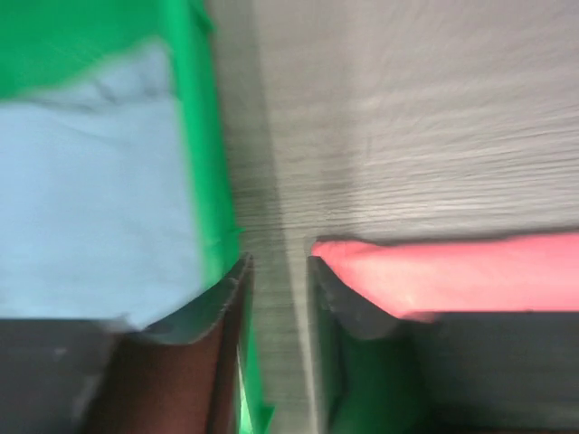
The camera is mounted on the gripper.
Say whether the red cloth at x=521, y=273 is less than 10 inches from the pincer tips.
yes
